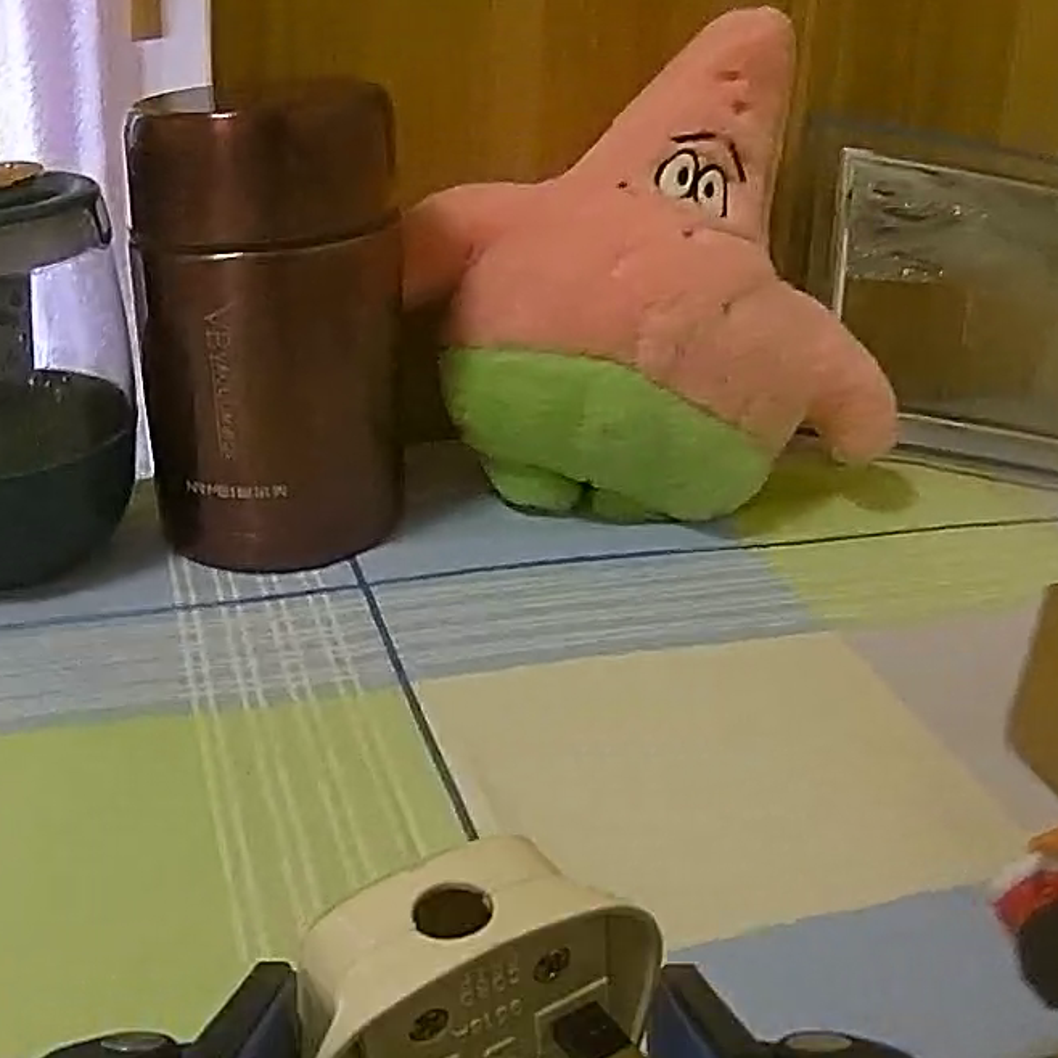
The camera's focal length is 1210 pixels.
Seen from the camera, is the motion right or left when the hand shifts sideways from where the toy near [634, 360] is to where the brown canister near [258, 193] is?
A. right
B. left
B.

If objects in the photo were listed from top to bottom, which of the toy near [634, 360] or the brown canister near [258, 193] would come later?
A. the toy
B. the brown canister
A.

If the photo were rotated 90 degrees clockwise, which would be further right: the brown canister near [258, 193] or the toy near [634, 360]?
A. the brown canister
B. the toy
A.

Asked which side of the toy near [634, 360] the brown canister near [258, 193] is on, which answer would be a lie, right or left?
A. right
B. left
A.

